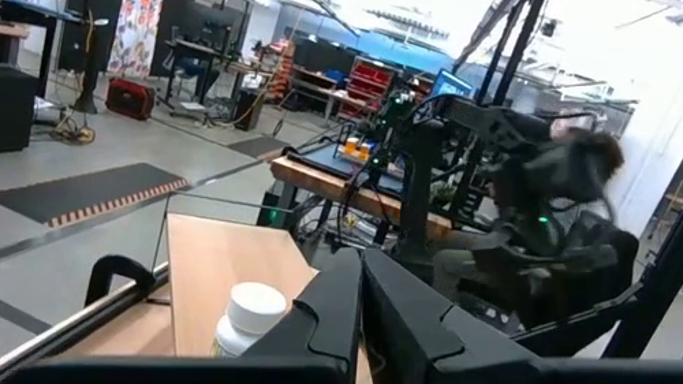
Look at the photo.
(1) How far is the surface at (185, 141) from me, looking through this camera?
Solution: ~4.77 m
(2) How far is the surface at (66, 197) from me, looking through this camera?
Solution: ~2.74 m
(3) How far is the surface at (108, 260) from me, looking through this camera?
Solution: ~0.67 m
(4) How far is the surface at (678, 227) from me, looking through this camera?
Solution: ~0.65 m
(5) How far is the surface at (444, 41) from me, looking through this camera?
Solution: ~5.30 m
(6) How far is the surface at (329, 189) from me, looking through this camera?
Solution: ~1.76 m
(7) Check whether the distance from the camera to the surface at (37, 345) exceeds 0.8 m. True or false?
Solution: false
